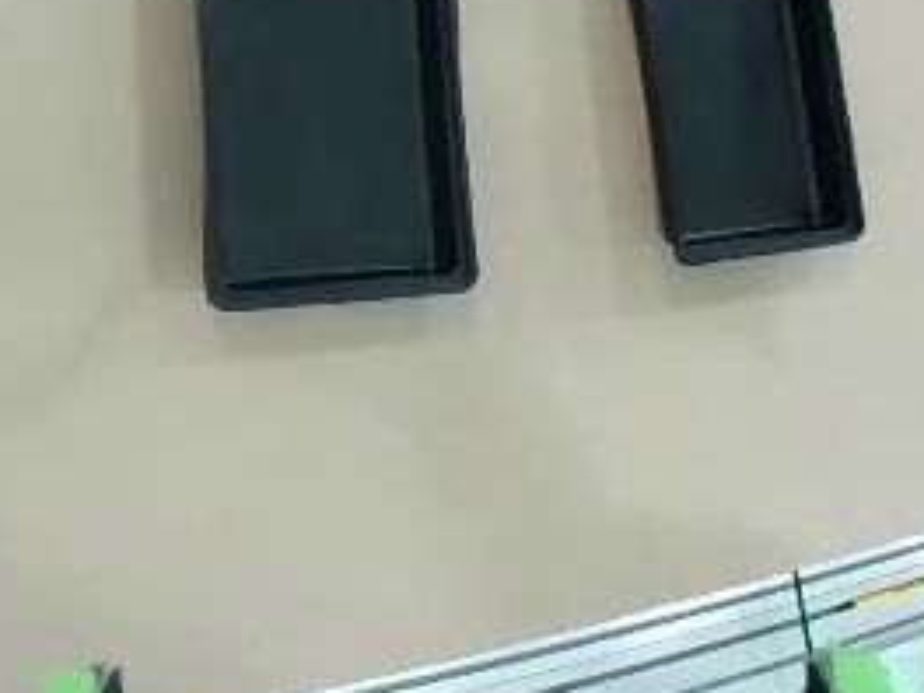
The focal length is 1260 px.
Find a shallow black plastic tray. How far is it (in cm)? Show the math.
Pixel: (337, 197)
Opposite edges: (204, 117), (459, 106)
Size in the image = √((459 - 204)² + (117 - 106)²) = 255 px
Actual size ≈ 13.1 cm
Distance = focal length × actual size / size in the image = 1260 × 13.1 / 255 = 64.7 cm
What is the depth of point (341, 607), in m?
0.641
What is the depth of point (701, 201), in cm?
72.8
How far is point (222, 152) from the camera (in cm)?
61.7
